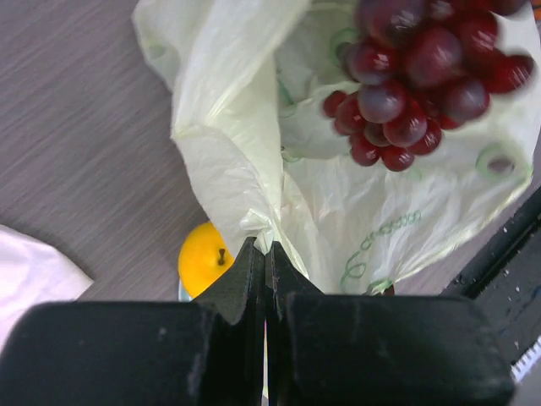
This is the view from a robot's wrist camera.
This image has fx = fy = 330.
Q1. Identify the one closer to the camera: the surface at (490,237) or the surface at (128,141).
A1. surface at (128,141)

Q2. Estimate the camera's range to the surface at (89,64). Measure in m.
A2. 0.327

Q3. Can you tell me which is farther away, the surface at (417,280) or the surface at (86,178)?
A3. surface at (417,280)

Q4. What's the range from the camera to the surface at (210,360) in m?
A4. 0.035

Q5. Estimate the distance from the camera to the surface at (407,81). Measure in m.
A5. 0.144

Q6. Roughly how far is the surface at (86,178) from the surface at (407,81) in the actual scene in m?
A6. 0.305

